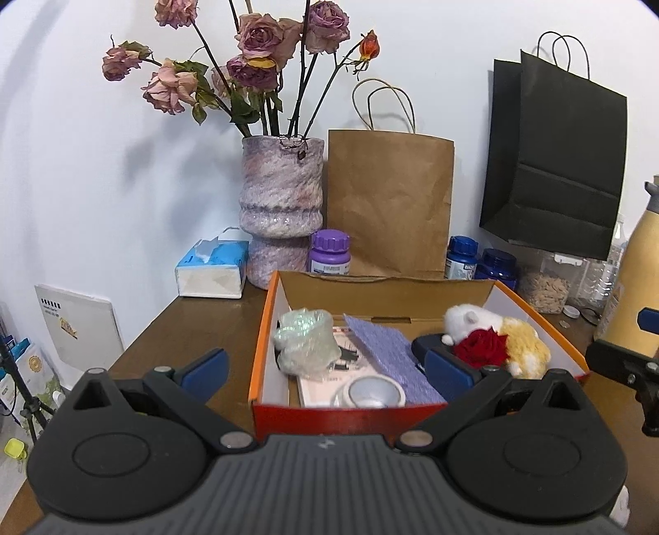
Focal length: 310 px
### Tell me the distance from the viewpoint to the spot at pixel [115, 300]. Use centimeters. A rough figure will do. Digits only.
67

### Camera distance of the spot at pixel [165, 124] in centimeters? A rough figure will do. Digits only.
49

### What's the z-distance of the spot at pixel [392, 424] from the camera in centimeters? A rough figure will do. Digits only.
19

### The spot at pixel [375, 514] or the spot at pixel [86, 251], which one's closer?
spot at pixel [375, 514]

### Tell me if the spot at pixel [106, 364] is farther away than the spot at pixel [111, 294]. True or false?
true

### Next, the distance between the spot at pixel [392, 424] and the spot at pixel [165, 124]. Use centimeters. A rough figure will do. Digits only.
62

